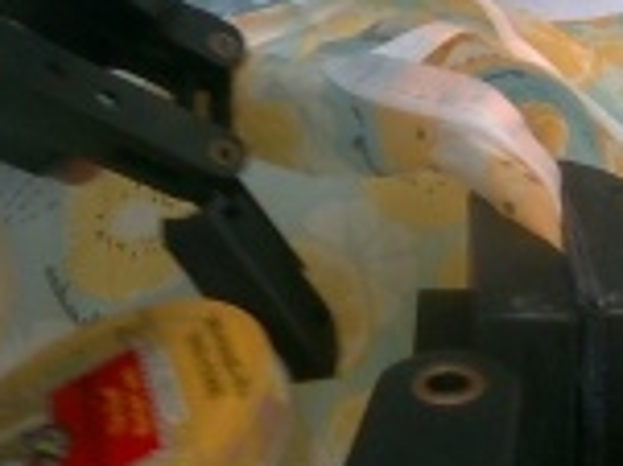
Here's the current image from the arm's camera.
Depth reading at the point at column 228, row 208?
174 mm.
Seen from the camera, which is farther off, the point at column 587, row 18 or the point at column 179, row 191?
It would be the point at column 587, row 18.
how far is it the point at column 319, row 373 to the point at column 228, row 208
My estimate is 37 mm.
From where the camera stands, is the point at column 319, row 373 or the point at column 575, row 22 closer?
It looks like the point at column 319, row 373 is nearer.
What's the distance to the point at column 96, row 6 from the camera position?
Roughly 172 mm.
